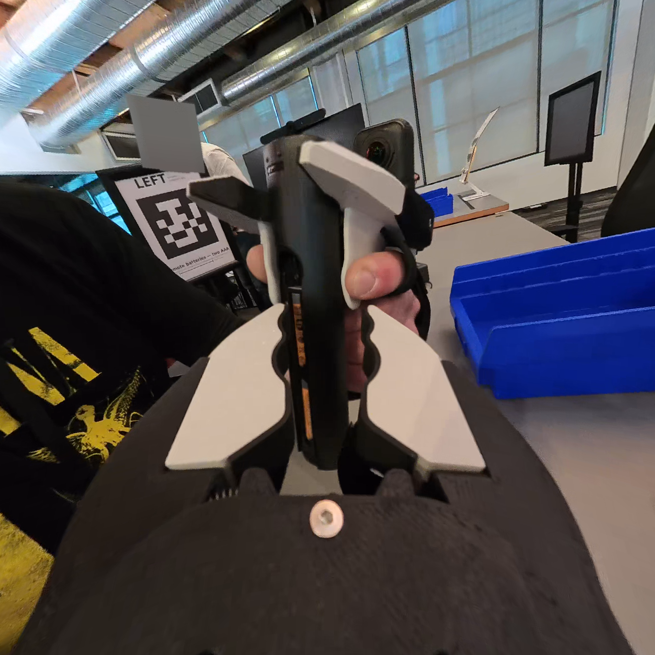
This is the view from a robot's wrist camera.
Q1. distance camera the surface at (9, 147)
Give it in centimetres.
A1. 339.3 cm

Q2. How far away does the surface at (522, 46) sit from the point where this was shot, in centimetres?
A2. 350.4 cm

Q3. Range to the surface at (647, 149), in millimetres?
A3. 992 mm

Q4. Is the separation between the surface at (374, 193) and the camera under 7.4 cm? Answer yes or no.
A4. no

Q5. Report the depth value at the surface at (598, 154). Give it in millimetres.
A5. 3724 mm

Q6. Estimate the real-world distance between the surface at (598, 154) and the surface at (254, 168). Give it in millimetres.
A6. 4666 mm

